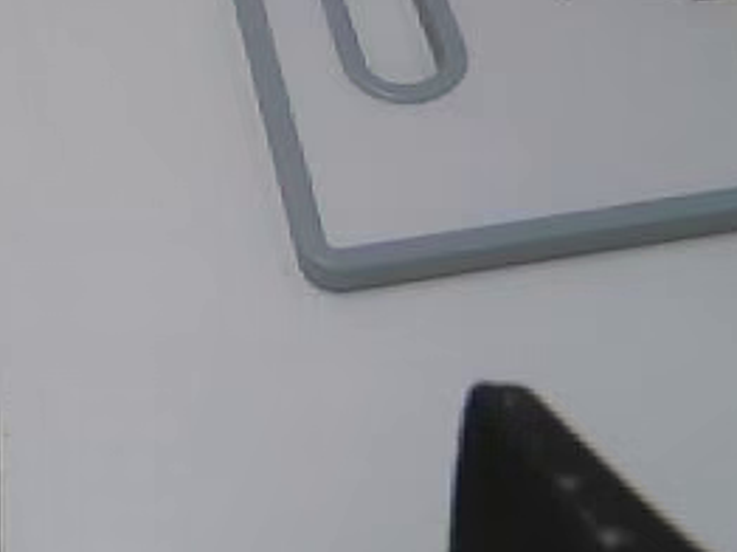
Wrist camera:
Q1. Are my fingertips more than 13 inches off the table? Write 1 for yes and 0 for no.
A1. 0

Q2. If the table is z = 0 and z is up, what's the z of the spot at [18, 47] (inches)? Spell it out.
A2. zero inches

